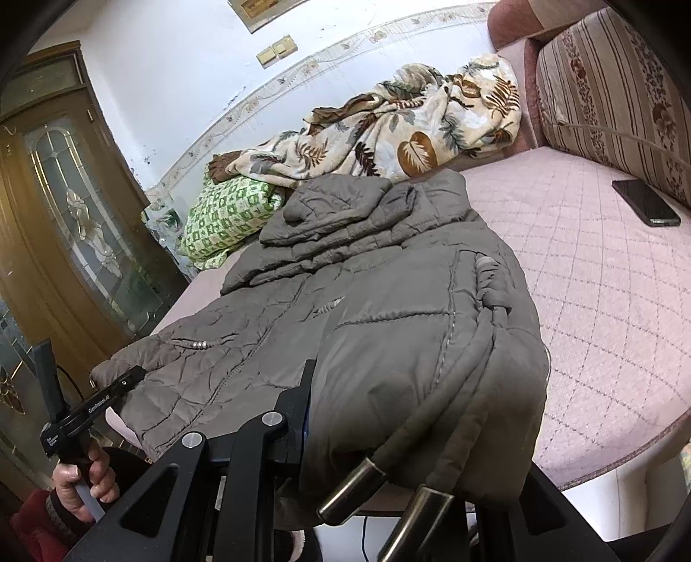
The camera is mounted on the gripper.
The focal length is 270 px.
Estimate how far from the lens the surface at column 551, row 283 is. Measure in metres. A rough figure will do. I'd say 0.20 metres.
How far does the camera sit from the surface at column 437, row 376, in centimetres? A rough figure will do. Depth: 6 centimetres.
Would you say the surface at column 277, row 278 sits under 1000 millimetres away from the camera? Yes.
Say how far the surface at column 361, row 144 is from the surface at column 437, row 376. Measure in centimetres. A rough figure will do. Looks like 77 centimetres.
